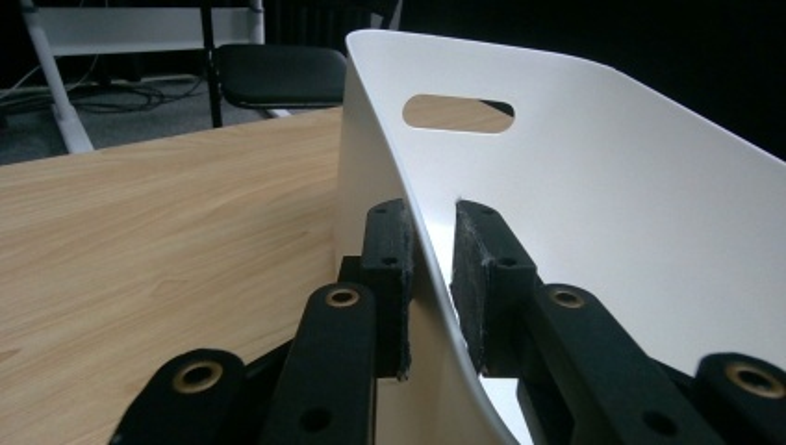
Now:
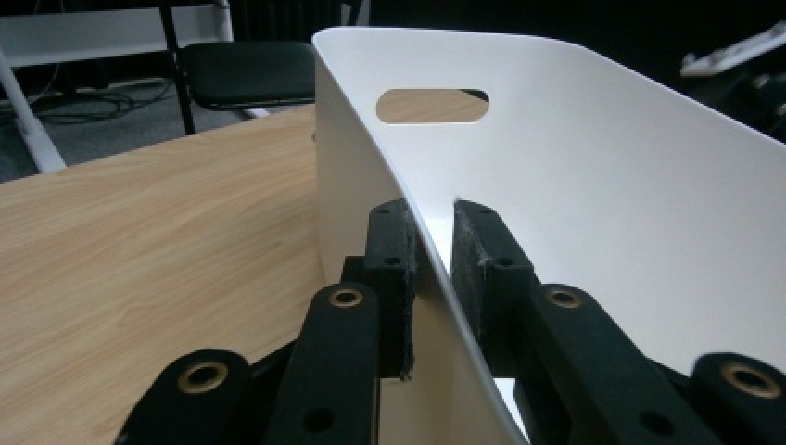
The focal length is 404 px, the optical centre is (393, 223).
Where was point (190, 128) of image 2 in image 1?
[217, 124]
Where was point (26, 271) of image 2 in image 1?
[70, 239]
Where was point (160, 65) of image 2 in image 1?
[191, 63]
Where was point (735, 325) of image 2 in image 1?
[750, 340]
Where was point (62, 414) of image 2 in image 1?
[98, 370]
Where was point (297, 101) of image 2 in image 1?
[323, 104]
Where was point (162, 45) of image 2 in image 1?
[197, 43]
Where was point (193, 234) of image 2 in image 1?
[225, 218]
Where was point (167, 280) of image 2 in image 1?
[199, 258]
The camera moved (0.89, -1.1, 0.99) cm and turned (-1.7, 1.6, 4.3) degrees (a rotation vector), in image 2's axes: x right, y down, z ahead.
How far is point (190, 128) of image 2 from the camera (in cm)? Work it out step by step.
In image 1: (217, 124)
Lens distortion: small
Corrected for the turn = (217, 124) rotated by (1.7, -1.6, -4.3) degrees = (194, 124)
Parallax in x = 194 - 190 = 4 px, too small to triangulate
Estimated depth ~ 99.6 cm
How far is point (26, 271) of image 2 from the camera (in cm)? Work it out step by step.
In image 1: (70, 239)
Lens distortion: small
Corrected for the turn = (70, 239) rotated by (1.7, -1.6, -4.3) degrees = (53, 252)
Parallax in x = 53 - 26 = 27 px
Pixels from centre = 53 - 393 = -340 px
Depth = (focal length * move right - pixels from centre * move ahead) / parallax = (404 * 0.89 - (-340) * 0.99) / 27 = (359.56 - (-336.6)) / 27 = 696.16 / 27 = 25.8 cm
